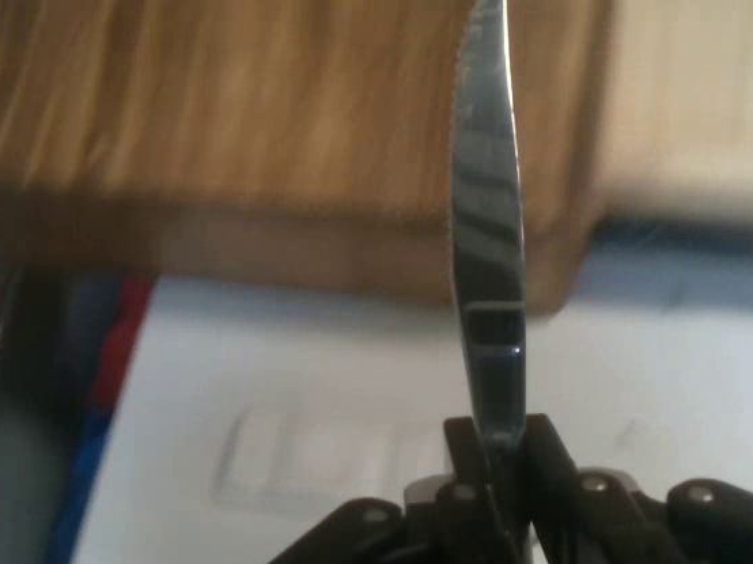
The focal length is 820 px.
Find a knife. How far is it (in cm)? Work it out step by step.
Location: (484, 258)
Edges: (453, 264), (525, 259)
Size in the image = sqrt((525 - 453)**2 + (264 - 259)**2) = 72 px
Real size ~ 1.4 cm
Depth = focal length * real size / size in the image = 820 * 1.4 / 72 = 15.9 cm
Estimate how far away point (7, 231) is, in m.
0.44
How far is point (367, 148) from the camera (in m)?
0.36
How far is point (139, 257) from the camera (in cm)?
44.3
